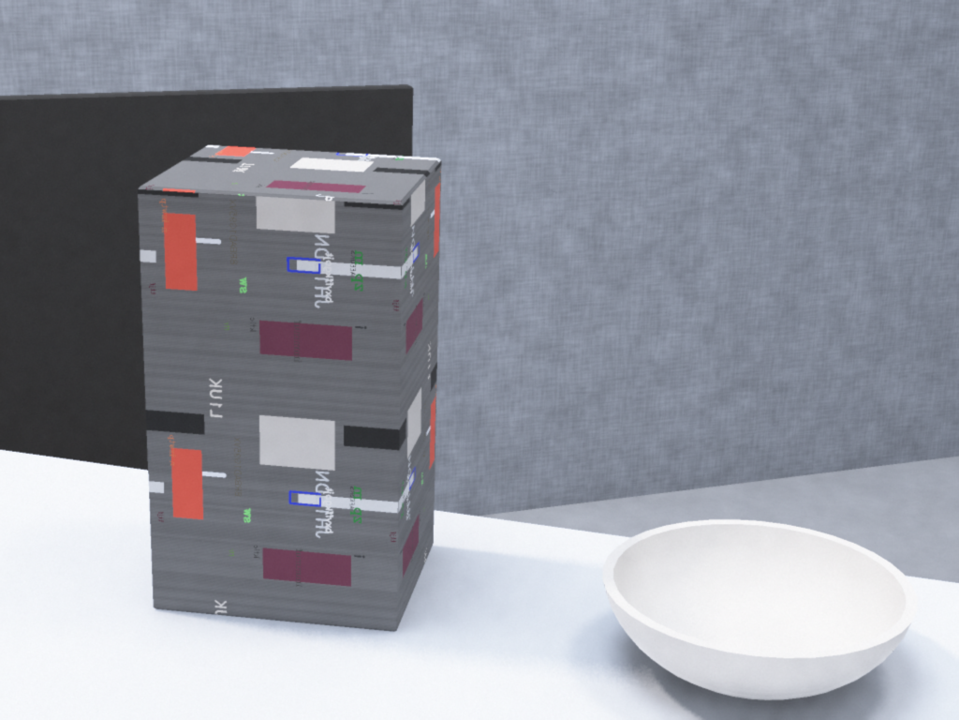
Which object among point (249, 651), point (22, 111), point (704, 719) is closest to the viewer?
point (704, 719)

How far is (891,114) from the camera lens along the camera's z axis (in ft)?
10.99

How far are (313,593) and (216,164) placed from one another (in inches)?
4.88

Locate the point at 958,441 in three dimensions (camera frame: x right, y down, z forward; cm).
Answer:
(106.9, 18.1, 367.2)

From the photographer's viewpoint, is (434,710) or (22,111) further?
(22,111)

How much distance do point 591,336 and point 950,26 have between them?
3.174ft

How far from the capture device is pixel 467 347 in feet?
10.40

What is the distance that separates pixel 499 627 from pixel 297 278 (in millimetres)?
116

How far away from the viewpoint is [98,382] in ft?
2.79

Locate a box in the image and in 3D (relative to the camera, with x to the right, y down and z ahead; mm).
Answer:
(290, 382), at (-51, 6, 446)

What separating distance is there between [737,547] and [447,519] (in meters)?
0.10

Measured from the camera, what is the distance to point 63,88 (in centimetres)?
275.9

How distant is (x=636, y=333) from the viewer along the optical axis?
3294 millimetres

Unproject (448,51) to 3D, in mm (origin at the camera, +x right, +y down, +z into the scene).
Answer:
(-57, -558, 2977)

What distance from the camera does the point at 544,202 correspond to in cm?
313.6

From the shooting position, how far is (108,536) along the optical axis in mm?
520

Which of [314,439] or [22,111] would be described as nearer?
[314,439]

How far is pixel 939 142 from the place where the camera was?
3412 millimetres
